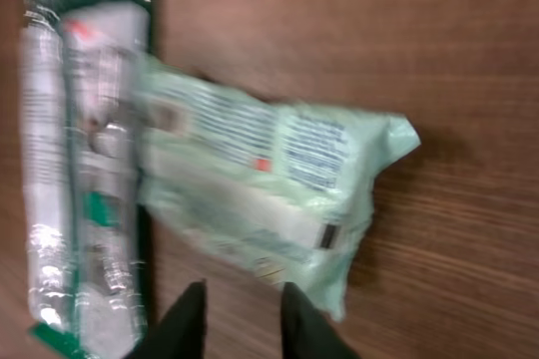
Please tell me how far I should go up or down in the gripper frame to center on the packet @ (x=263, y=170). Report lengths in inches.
Up: 0.8 in

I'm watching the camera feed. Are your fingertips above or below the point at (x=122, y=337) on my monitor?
Above

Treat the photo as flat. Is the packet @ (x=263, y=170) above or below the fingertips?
Above

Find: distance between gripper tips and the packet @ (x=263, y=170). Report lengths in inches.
Approx. 2.0 in

